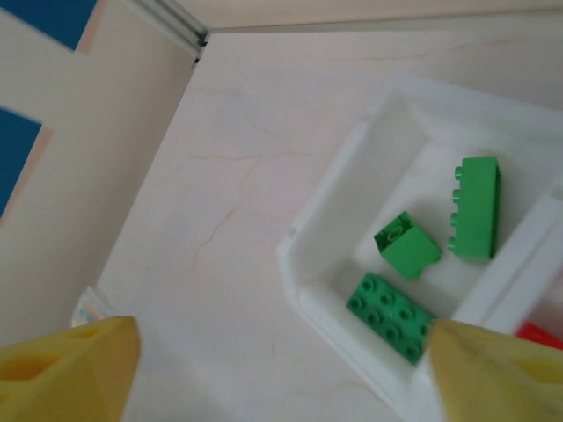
Would shifting the gripper slightly leftward, as seen by the camera, bring it nearer to the green brick at [401, 323]?
A) yes B) no
B
After mirroring the image left-to-right, is the green brick at [401, 323] on the left or right side?
A) right B) left
B
Which direction, left or right, in the camera's frame, would you tell someone to slide the green four-stud lego at [478, 195] so it sits level with the gripper side to side?
A) left B) right
A
